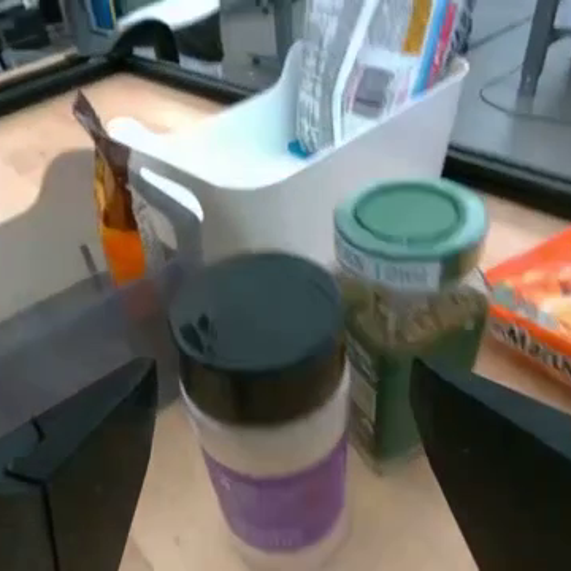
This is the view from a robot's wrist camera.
Prompt: If you ran np.flipud on the photo, which side would the green-capped jar at (406, 310) appear on, left or right?
Response: Right

Prompt: On a mirror-reversed display of this view, which side of the green-capped jar at (406, 310) would the black-capped jar at (262, 395) show up on, right or left?
Response: Right

